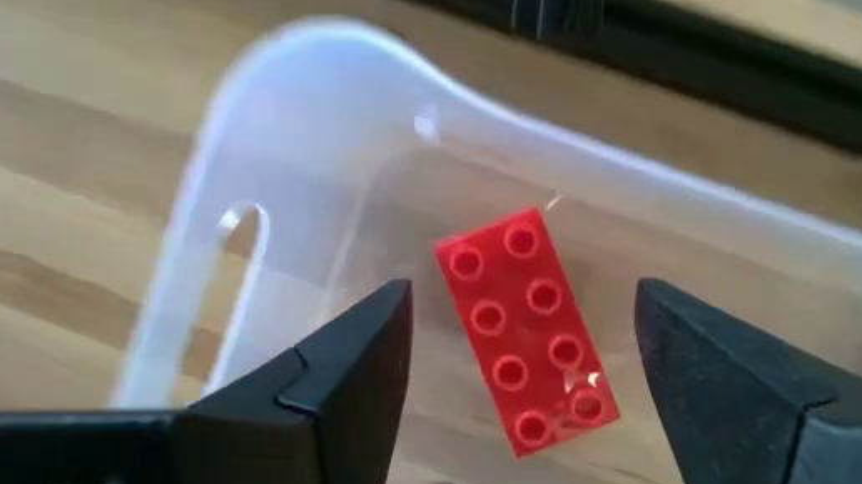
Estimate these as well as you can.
Prompt: If I'm looking through this camera, how far away is the red block? Measure in centimetres.
Response: 15.0 cm

Prompt: What would you say the width of the red block is? Measure in centimetres.
Response: 3.0 cm

Prompt: What length does the red block have? Measure in centimetres.
Response: 6.2 cm

